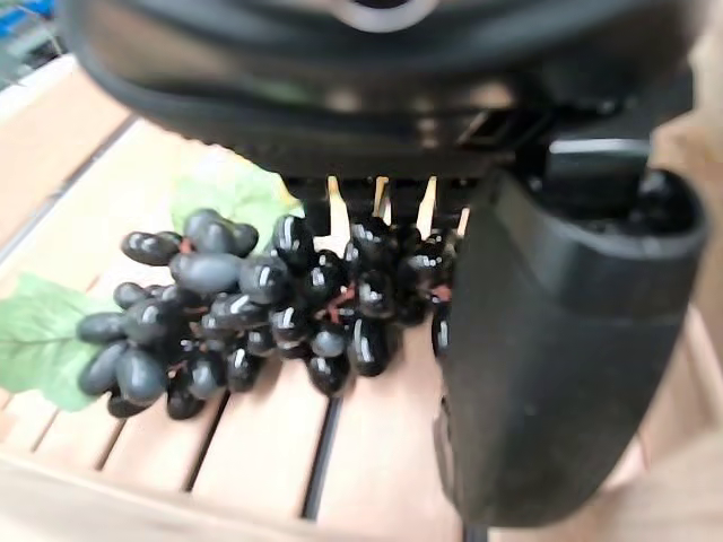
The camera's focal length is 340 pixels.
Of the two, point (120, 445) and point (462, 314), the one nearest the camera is point (462, 314).
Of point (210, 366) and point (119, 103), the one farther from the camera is point (210, 366).
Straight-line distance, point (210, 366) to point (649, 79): 0.19 metres.
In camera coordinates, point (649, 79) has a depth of 0.05 metres.
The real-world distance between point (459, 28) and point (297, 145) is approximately 0.03 metres.
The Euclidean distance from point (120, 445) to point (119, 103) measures 0.18 metres.
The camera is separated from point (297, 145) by 0.06 metres.
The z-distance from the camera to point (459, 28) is 0.05 metres.
